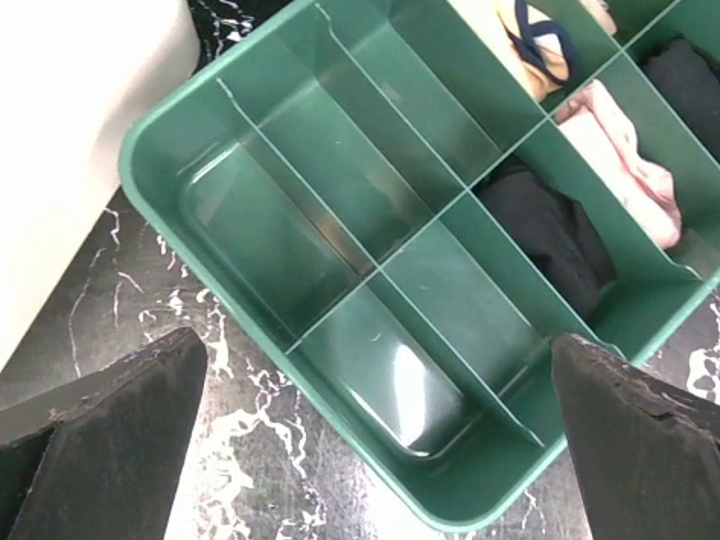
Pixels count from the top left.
1. What depth does the camera see the surface at (x=221, y=146) at?
around 33.7 centimetres
2. How far does the camera sit from the surface at (x=303, y=82)?
around 34.4 centimetres
3. Distance from camera to the surface at (x=223, y=49): does it exceed 80 centimetres?
no
4. Could you work out the distance between the surface at (x=223, y=49) and the surface at (x=379, y=308)?
around 17.6 centimetres
5. From where this photo was taken, how far away is the surface at (x=224, y=489)?
around 32.9 centimetres
